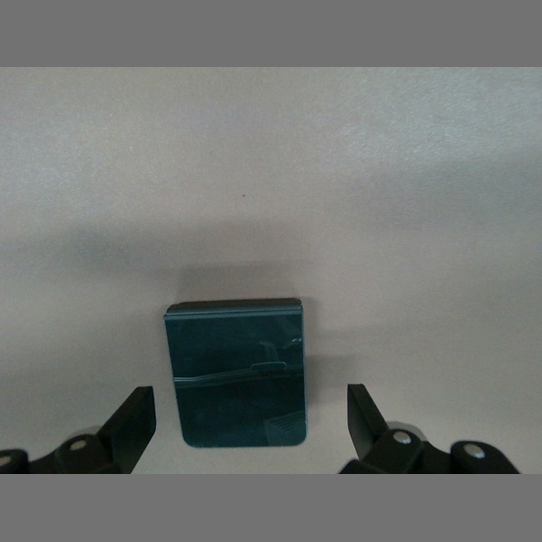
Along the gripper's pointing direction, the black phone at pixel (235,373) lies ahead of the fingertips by 0.007m.
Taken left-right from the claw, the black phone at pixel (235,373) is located 0.008m to the left.
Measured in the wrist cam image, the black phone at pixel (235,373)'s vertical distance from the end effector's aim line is 0.006m up.
